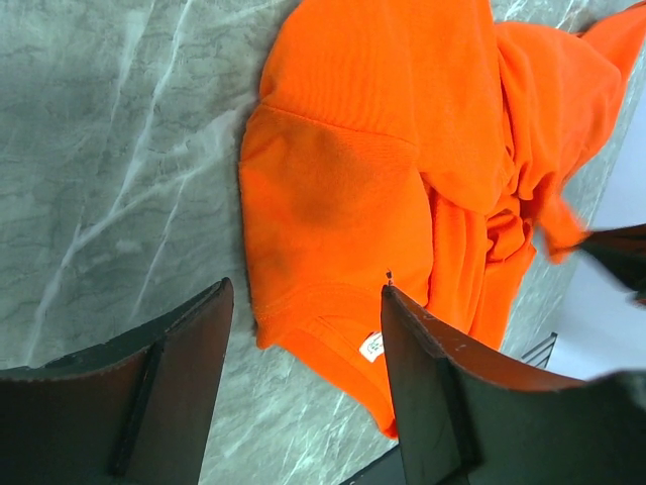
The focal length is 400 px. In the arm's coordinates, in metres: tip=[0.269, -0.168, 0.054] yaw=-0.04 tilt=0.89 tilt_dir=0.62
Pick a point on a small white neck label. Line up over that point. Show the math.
Small white neck label: at (370, 349)
Going straight down, the gripper lands at: (246, 260)
Offset right in the picture ≈ 0.101 m
Offset up in the picture ≈ -0.101 m
Picture right, in the arm's axes = (cos(yaw), sin(yaw)) = (cos(-0.04), sin(-0.04)) = (0.999, -0.040)
Picture up, in the arm's axes = (-sin(yaw), cos(yaw)) = (0.040, 0.999)
Move = offset right × picture right + offset up × picture up = 0.101 × (0.999, -0.040) + (-0.101) × (0.040, 0.999) = (0.097, -0.105) m
Target = tip + move = (0.269, -0.168) + (0.097, -0.105) = (0.366, -0.273) m
Distance to move = √(0.097² + (-0.105)²) = 0.143 m
Lined up to begin with (within 0.02 m)? 0.143 ≥ 0.02, so no
